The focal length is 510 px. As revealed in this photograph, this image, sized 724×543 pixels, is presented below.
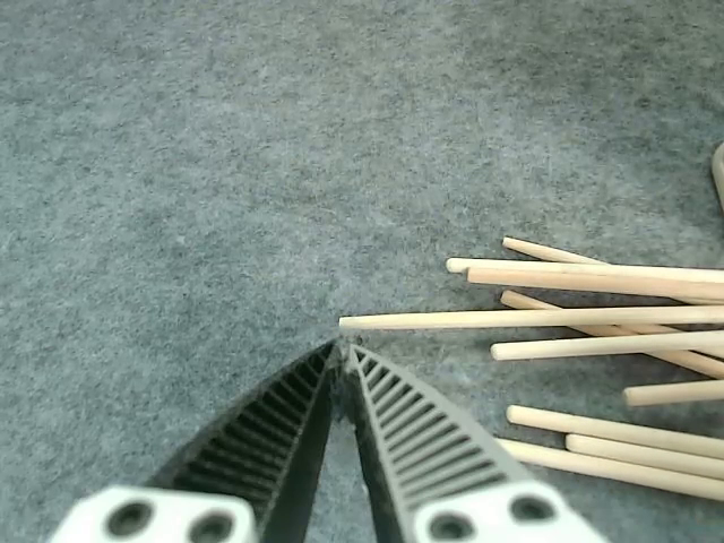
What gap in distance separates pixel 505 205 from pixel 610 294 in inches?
2.07

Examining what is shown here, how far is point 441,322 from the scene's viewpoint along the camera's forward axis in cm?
17.5

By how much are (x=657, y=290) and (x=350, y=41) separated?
0.631 feet

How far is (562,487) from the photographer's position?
15.6 cm

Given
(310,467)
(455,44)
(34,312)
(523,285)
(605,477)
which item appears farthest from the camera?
(455,44)

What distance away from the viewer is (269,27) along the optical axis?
0.937 feet

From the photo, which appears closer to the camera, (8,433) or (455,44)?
(8,433)

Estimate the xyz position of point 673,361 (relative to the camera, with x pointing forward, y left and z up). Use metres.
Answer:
(0.168, -0.102, -0.030)

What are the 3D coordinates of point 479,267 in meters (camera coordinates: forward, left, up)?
(0.182, -0.042, 0.000)

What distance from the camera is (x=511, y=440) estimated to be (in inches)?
6.46

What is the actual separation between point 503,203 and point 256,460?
154 mm

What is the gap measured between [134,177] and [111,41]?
111mm

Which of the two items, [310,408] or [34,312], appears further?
[34,312]

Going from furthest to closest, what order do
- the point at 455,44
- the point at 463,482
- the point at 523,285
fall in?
the point at 455,44
the point at 523,285
the point at 463,482

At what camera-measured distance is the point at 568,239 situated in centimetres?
19.6

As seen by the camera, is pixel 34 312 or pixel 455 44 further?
pixel 455 44

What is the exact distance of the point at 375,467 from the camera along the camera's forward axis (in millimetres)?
93

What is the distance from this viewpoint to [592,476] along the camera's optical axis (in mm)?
156

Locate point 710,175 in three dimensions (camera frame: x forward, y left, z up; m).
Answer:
(0.201, -0.137, 0.036)

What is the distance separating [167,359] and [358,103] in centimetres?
14.5

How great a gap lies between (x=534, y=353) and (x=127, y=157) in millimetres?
207

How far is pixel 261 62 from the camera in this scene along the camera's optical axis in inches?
10.71

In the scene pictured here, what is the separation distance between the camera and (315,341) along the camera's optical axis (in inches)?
7.49
